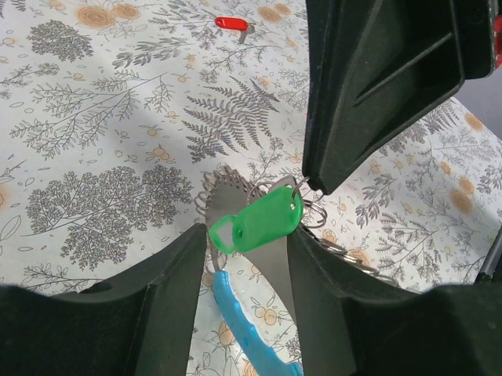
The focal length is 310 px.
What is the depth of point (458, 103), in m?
0.568
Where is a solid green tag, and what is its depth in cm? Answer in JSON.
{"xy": [271, 218], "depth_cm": 14.1}
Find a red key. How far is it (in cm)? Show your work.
Position in the image: (225, 23)
Edge pixels: (215, 21), (248, 26)
Span in the image = √((248 − 215)² + (26 − 21)²) = 33 px
Real span ≈ 5.0 cm
Distance from the camera = focal length × real span ÷ span in the image = 310 × 5.0 ÷ 33 = 47.0 cm
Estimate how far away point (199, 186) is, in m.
0.296
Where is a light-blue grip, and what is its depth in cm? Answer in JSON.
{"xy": [262, 356], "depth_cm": 21.3}
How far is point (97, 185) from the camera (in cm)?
26.3
